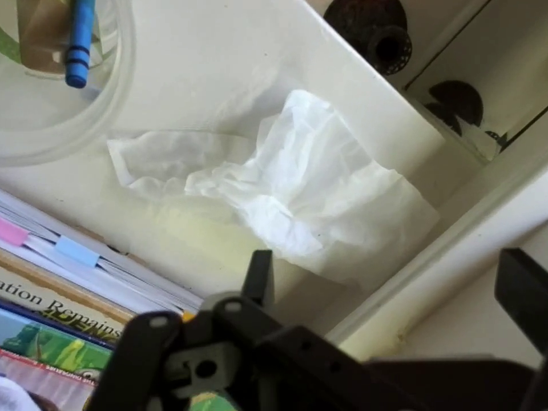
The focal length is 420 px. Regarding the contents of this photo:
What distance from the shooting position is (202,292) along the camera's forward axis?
32.6 cm

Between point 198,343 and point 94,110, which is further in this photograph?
point 94,110

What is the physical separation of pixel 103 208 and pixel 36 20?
0.412ft

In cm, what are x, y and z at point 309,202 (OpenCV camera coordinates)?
(2.2, -0.2, 26.3)

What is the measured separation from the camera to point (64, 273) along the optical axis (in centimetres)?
25.3

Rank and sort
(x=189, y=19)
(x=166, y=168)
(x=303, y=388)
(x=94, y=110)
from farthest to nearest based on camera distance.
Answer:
(x=166, y=168)
(x=94, y=110)
(x=189, y=19)
(x=303, y=388)

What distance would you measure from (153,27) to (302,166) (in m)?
0.109

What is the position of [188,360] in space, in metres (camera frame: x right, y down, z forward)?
(-0.022, 0.041, 0.112)

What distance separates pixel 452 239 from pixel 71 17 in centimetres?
22.0

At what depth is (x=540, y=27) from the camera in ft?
1.445

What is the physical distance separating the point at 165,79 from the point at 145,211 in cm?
9.0

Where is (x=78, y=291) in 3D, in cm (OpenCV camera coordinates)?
(-11.2, 5.0, 25.1)

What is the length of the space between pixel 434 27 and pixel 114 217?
14.83 inches

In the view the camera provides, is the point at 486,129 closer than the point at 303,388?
No

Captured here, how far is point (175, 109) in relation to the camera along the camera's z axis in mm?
251

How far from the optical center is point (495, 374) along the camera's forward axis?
0.087m

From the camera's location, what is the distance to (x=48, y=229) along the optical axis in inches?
10.32

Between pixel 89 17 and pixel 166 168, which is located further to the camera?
pixel 166 168

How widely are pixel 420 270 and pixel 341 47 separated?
0.139 metres

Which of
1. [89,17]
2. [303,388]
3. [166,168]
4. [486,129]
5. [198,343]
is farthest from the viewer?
[486,129]

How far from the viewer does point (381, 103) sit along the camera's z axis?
0.260 meters

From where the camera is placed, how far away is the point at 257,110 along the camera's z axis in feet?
0.836

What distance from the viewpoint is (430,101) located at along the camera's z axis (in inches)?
17.91
